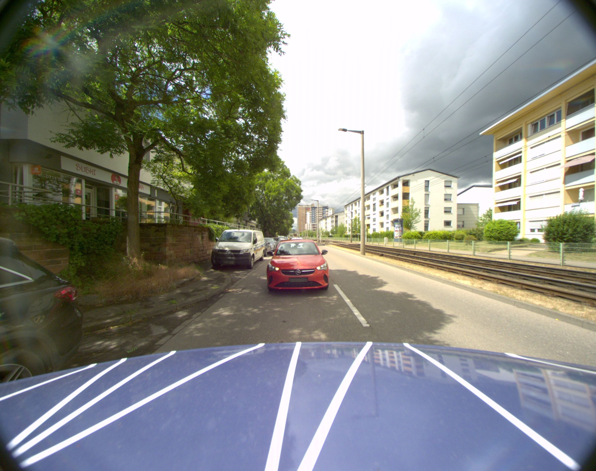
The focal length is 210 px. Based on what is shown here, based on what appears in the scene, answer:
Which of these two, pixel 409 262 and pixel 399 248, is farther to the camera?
pixel 399 248

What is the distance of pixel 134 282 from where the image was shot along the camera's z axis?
5351 millimetres

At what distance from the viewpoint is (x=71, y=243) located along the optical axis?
4403 millimetres

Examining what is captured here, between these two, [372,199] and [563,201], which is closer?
[563,201]

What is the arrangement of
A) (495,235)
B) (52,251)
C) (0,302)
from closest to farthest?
(0,302)
(52,251)
(495,235)

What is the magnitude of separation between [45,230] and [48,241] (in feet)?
0.73

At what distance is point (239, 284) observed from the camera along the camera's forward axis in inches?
293

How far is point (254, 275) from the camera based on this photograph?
9206 mm

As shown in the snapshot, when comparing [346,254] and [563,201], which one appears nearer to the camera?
[346,254]

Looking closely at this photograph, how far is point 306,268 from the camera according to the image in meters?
5.42

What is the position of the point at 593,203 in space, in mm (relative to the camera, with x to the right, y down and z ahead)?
(24018, -2781, 17095)

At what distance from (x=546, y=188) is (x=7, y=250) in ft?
114

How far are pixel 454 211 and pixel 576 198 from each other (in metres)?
24.8

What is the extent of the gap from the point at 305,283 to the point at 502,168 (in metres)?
34.7

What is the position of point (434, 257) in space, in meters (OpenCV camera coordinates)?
(10.99, 1.58, 17.06)

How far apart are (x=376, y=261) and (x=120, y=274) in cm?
1153

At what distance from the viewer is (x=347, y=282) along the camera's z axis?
24.3 ft

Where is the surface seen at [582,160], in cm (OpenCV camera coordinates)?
(2382, -647, 1763)

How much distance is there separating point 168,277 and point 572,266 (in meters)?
17.7

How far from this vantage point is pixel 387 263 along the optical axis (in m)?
11.9

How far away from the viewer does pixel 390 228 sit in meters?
47.0

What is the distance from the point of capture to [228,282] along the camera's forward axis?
7215 mm

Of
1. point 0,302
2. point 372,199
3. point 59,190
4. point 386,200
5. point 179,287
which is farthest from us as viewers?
point 372,199
